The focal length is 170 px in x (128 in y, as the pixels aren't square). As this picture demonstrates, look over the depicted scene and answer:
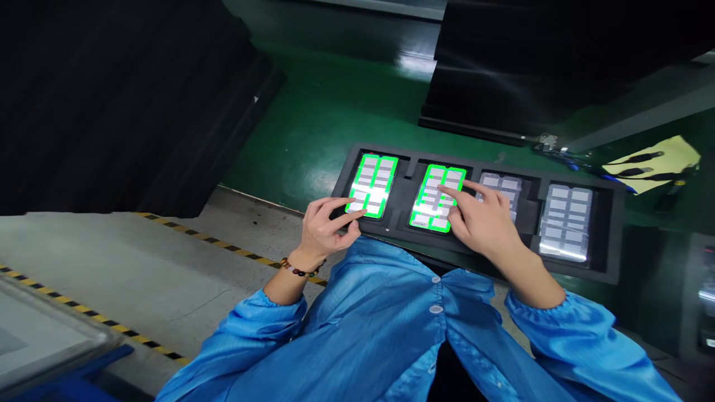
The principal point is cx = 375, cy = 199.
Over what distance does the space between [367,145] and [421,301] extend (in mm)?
372

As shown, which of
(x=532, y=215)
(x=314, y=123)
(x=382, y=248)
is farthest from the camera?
(x=382, y=248)

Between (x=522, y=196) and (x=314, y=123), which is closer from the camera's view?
(x=522, y=196)

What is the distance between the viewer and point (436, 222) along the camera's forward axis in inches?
12.31

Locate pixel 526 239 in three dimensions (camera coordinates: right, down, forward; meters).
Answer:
(0.257, 0.091, 0.295)

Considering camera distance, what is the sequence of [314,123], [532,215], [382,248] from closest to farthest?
[532,215] → [314,123] → [382,248]

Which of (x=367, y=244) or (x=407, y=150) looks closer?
(x=407, y=150)

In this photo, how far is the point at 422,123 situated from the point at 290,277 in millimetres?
449

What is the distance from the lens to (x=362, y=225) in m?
0.31

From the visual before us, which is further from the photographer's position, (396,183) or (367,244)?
(367,244)

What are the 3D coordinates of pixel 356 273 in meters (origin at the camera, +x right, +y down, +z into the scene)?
(-0.049, 0.245, 0.434)

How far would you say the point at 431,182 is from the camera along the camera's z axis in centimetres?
32.9

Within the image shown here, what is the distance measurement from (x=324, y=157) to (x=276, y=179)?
0.414 feet

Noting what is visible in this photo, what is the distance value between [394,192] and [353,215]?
0.10 metres

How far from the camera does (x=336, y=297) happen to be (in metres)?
0.39

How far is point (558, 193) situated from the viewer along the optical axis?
31.1cm

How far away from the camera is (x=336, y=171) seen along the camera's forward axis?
37.7 cm

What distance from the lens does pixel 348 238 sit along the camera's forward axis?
290mm

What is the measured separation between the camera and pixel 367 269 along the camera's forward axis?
0.43m

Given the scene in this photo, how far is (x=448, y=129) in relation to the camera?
345 mm

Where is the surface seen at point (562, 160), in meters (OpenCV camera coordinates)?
(0.361, -0.099, 0.335)

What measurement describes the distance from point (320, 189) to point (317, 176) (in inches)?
1.57

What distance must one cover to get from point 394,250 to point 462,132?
0.40 m
